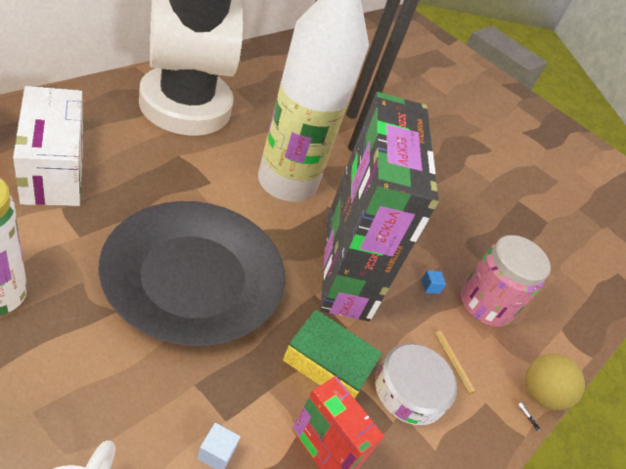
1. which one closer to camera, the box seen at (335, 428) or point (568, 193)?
The box seen at (335, 428), by the look of it.
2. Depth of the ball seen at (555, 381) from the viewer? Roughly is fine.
Estimated at 26 inches.
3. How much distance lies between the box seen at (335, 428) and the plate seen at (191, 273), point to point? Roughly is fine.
They're about 10 inches apart.
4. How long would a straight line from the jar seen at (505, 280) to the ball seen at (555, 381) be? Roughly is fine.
Estimated: 5 inches.
